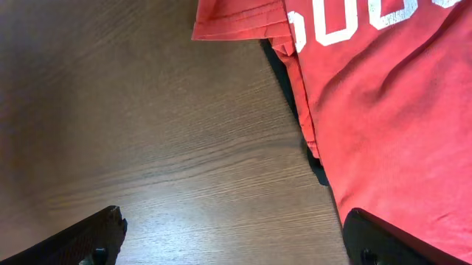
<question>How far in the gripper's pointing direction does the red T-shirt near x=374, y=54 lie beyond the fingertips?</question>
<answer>~10.1 cm.</answer>
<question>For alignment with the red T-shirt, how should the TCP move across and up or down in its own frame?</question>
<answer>Right 9.7 cm; up 5.2 cm.</answer>
